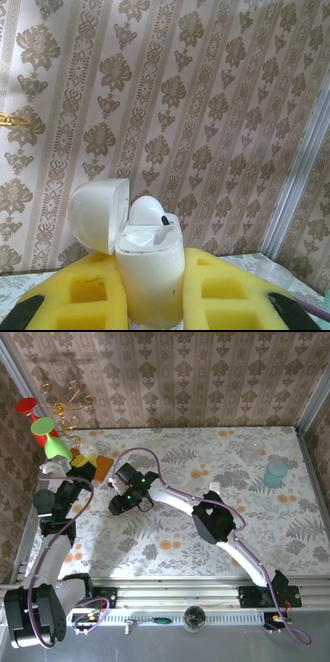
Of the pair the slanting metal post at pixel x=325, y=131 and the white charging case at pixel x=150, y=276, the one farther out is the slanting metal post.
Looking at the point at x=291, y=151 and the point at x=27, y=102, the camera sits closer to the point at x=27, y=102.
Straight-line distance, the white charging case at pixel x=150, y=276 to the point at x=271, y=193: 0.925 metres.
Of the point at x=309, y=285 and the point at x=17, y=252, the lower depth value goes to the point at x=17, y=252.
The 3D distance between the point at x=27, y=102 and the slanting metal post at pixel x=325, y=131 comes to 0.877 metres.
